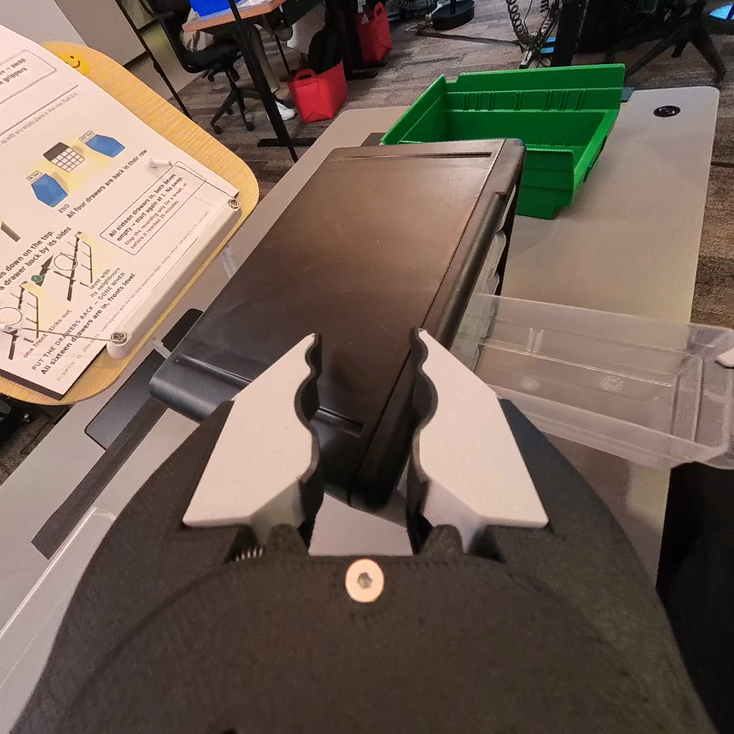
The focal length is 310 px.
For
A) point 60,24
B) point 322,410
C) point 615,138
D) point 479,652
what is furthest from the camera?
point 60,24

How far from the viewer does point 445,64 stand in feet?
8.012

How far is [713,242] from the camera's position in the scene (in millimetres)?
1115

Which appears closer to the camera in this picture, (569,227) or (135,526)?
(135,526)

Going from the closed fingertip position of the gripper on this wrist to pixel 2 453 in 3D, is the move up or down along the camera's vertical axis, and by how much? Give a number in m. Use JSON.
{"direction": "down", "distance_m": 0.422}

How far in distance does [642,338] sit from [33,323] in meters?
0.438

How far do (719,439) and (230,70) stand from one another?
3.727 meters

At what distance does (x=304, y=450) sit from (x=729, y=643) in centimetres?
35.8

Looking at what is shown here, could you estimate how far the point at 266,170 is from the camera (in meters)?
2.263

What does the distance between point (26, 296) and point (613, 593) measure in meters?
0.409

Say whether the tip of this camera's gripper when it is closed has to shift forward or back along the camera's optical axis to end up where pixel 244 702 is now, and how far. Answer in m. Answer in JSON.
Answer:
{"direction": "back", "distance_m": 0.114}

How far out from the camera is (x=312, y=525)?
0.326 m

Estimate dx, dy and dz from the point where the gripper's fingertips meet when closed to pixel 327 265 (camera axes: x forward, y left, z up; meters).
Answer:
(0.045, 0.026, 0.049)

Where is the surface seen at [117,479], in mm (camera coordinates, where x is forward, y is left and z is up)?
(417, 338, -152)

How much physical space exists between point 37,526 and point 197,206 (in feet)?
1.539

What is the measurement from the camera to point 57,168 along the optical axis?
29.2 cm

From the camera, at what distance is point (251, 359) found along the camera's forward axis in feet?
0.562

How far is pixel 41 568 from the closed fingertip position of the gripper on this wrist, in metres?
0.530

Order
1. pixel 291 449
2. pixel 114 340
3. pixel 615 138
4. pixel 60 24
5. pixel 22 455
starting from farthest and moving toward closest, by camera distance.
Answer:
pixel 60 24, pixel 22 455, pixel 615 138, pixel 114 340, pixel 291 449

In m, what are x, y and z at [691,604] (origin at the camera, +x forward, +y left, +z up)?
(0.235, -0.247, -0.181)

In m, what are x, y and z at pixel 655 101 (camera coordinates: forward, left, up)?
(0.532, -0.498, 0.459)

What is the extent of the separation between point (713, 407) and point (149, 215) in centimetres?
45.0

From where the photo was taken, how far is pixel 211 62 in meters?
2.385

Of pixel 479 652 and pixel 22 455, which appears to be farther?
pixel 22 455

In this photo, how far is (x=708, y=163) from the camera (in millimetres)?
437

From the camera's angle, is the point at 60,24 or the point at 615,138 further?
the point at 60,24

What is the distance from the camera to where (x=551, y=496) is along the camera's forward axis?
0.066 metres
